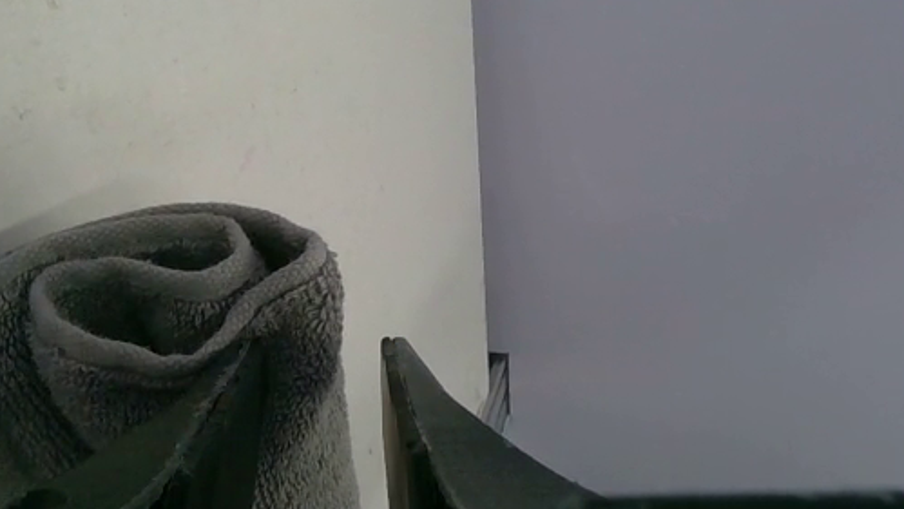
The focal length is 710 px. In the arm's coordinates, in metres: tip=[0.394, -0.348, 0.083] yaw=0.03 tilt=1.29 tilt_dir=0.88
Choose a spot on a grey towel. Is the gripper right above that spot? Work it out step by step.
Grey towel: at (75, 336)
Going straight down, the gripper lands at: (324, 345)
Error right in the picture ≈ -0.030 m
Error up in the picture ≈ 0.004 m
Picture right, in the arm's axes = (cos(yaw), sin(yaw)) = (cos(0.03), sin(0.03)) = (1.000, 0.030)
Picture up, in the arm's axes = (-sin(yaw), cos(yaw)) = (-0.030, 1.000)
Move = error right * picture right + error up * picture up = -0.030 * (1.000, 0.030) + 0.004 * (-0.030, 1.000) = (-0.030, 0.003) m
New position = tip + move = (0.394, -0.348) + (-0.030, 0.003) = (0.364, -0.345) m
Distance to move = sqrt((-0.030)^2 + 0.003^2) = 0.030 m
Lined up (within 0.02 m)? 0.030 >= 0.02, so no
